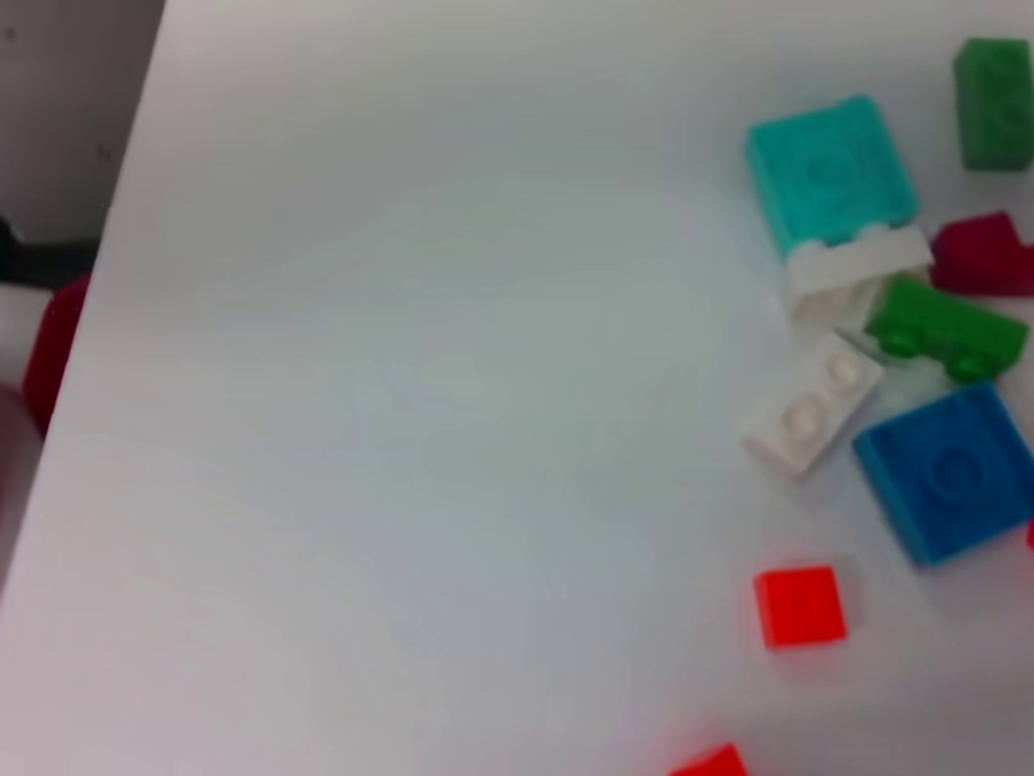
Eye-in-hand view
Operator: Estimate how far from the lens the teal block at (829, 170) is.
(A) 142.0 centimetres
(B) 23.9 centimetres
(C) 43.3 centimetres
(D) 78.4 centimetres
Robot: (B)
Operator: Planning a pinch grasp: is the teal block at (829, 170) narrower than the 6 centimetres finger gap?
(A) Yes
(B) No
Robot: (A)
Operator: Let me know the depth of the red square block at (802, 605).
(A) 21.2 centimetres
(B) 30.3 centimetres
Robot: (A)
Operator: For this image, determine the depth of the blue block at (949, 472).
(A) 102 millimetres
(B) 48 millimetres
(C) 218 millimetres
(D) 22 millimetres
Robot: (C)
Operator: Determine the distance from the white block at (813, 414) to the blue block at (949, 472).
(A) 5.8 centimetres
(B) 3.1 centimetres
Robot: (B)
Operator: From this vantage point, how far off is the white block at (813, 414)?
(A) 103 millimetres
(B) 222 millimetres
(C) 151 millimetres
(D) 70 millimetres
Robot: (B)
